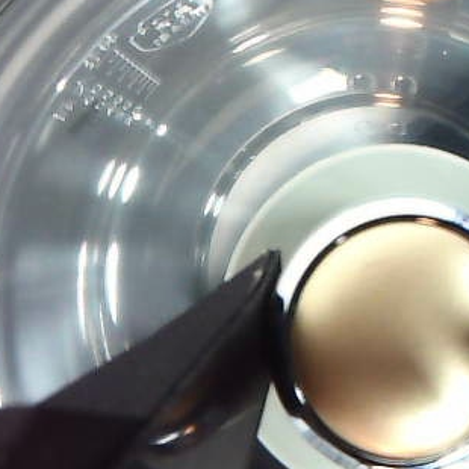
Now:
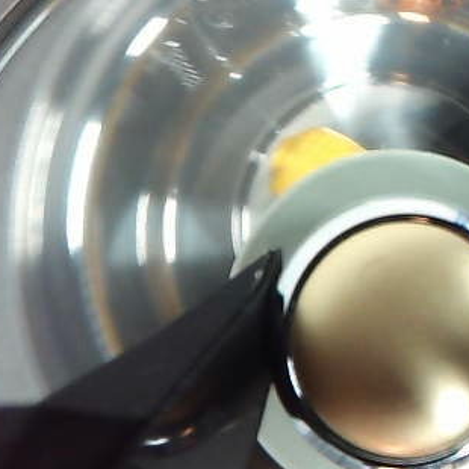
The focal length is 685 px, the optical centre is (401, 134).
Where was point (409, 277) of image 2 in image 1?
moved
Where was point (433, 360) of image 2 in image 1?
moved
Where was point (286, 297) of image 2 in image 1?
moved
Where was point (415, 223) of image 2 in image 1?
moved
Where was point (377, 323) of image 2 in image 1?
moved
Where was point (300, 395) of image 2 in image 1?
moved
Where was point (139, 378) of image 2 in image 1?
on the gripper
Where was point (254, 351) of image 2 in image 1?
on the gripper
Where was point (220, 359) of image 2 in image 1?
on the gripper
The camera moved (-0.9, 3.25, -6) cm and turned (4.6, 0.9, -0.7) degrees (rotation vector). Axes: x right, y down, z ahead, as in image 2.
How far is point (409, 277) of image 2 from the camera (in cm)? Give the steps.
In image 1: it moved, so can't triangulate
Depth by eye ≈ 10.8 cm
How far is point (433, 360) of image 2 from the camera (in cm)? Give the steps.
In image 1: it moved, so can't triangulate
Depth by eye ≈ 10.6 cm
